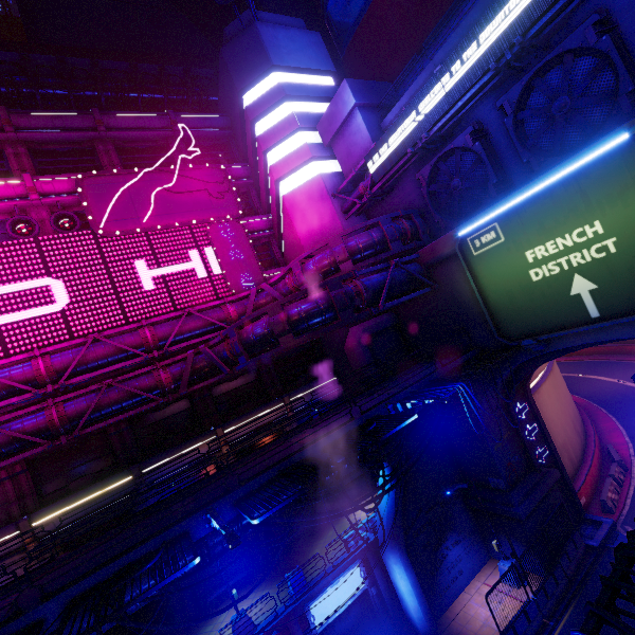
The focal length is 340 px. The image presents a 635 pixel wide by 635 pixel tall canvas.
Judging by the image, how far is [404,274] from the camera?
58.2 ft

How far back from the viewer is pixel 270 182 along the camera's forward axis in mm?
26447

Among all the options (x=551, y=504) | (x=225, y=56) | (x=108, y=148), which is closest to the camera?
(x=551, y=504)

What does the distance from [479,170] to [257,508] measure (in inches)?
728

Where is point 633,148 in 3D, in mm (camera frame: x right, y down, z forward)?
(9646, -5143, 10454)

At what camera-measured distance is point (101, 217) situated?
21.4 metres

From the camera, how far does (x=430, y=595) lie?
1789cm

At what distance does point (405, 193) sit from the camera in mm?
22138

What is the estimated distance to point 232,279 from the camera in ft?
79.2

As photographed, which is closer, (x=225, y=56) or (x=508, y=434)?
(x=508, y=434)

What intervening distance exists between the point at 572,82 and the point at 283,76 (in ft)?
66.0

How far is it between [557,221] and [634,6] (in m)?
7.68

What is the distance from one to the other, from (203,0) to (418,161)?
34660 mm

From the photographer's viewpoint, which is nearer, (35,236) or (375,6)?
(35,236)

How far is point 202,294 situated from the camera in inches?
903

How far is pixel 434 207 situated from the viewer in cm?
1997

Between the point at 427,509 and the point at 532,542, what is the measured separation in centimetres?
517

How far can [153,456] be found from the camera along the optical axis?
65.7 ft

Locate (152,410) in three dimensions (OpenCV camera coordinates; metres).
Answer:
(-10.48, 5.91, 21.43)

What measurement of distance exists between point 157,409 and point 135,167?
16.0 metres

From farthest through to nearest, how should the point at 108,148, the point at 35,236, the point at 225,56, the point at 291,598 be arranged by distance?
the point at 225,56
the point at 108,148
the point at 35,236
the point at 291,598

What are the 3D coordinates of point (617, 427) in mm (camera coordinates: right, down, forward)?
(25628, 9386, 28630)

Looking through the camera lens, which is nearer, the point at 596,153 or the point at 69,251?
the point at 596,153
